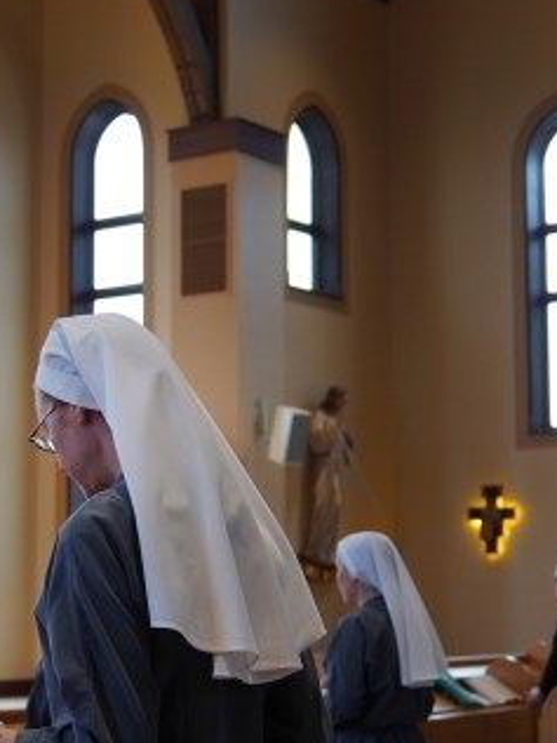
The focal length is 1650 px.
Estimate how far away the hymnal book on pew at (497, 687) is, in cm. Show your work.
Edges: (473, 672), (517, 702)
Physical size ≈ 26.1 cm
Size in pixels = √((517 − 473)² + (702 − 672)²) = 53 px
Distance from the camera = focal length × physical size ÷ size in pixels = 1650 × 26.1 ÷ 53 = 812.5 cm
